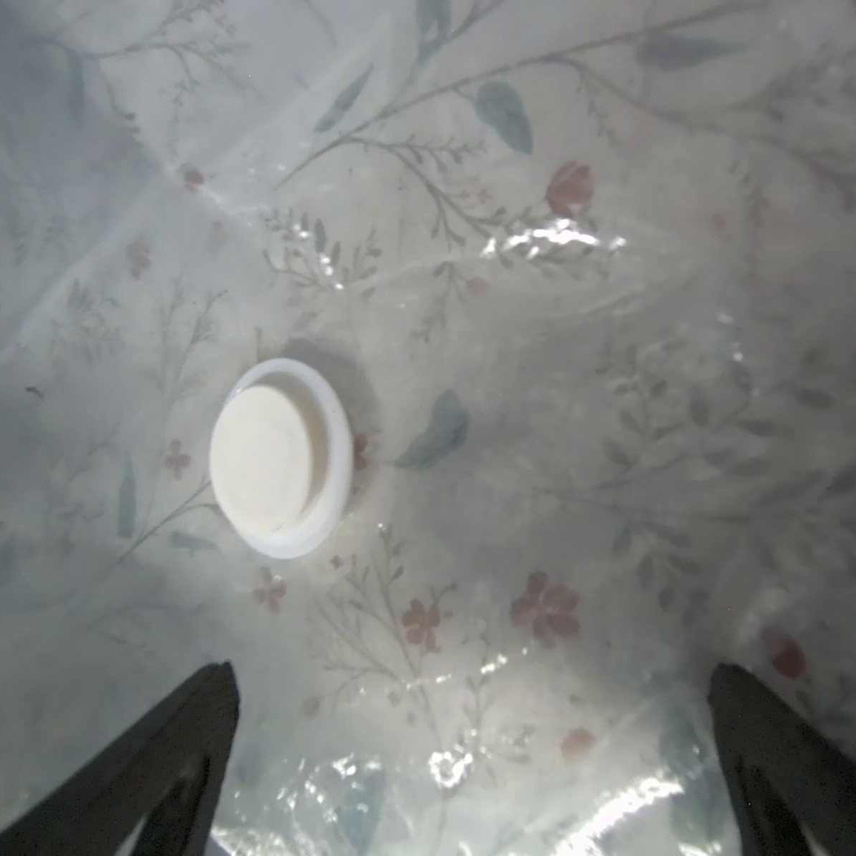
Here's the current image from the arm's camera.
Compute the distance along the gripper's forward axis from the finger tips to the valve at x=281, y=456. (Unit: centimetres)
~6.6 centimetres

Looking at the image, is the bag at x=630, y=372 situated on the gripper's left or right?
right

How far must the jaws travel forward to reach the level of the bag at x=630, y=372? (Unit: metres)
~0.041 metres

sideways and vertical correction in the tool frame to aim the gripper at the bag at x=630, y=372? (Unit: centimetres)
right 3.3 centimetres / up 4.8 centimetres

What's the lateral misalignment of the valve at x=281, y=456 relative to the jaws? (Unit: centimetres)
left 6.3 centimetres

